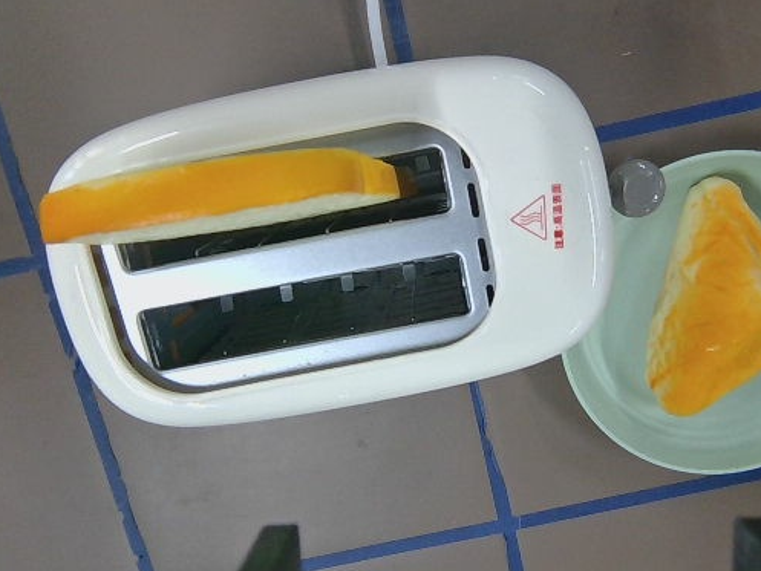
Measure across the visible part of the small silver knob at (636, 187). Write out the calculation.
Real span ≈ 2.3 cm
Endpoints: (636, 161), (636, 216)
Span in the image = 216 - 161 = 55 px
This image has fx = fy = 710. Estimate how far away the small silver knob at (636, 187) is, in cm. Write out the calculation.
Distance = focal length * real span / span in the image = 710 * 2.3 / 55 = 29.7 cm
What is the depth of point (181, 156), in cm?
26.6
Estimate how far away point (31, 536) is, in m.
0.48
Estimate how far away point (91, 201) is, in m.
0.20
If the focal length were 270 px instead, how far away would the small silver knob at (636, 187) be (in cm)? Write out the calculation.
Distance = focal length * real span / span in the image = 270 * 2.3 / 55 = 11.3 cm
